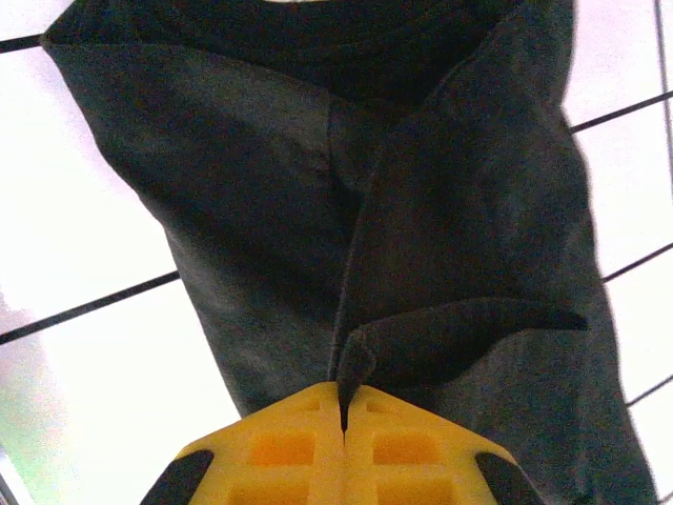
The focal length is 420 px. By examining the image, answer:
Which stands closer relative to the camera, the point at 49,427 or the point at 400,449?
the point at 400,449

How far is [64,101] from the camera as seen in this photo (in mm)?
158

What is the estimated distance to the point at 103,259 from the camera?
16.9 cm

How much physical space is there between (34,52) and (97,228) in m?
0.07

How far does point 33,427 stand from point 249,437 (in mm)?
154

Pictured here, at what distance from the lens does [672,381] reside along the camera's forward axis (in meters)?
0.30

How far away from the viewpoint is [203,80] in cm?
15.7

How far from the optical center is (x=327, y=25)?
18.4 cm

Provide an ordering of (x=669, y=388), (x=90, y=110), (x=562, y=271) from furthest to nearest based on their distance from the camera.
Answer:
(x=669, y=388) > (x=562, y=271) > (x=90, y=110)

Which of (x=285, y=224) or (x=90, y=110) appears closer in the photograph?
(x=90, y=110)

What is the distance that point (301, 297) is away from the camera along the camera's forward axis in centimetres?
17.8

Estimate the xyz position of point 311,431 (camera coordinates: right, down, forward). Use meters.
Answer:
(-0.004, 0.030, 0.070)

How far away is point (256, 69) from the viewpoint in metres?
0.16

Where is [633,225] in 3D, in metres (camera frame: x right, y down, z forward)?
(0.195, -0.019, 0.269)

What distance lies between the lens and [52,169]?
159mm

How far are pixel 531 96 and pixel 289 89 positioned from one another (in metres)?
0.13

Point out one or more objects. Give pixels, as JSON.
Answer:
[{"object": "cloth", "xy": [421, 347]}]

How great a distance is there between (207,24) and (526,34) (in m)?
0.16
